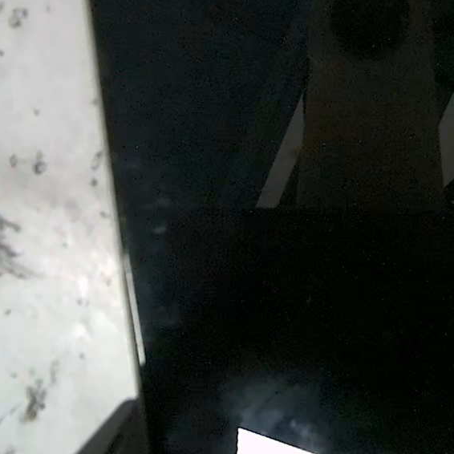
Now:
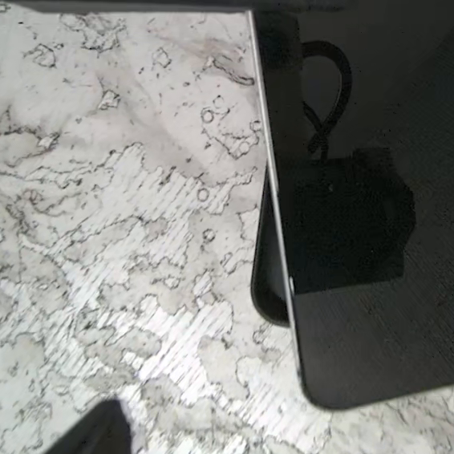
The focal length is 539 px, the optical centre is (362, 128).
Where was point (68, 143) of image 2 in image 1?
out of view
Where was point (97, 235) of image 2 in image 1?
out of view
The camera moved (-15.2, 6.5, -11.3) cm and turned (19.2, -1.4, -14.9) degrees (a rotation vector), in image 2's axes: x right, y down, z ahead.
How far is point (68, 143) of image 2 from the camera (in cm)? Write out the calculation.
Match in image 1: out of view, so can't triangulate
Estimated depth ≈ 23.5 cm
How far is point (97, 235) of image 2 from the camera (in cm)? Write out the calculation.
Match in image 1: out of view, so can't triangulate
Estimated depth ≈ 22.7 cm
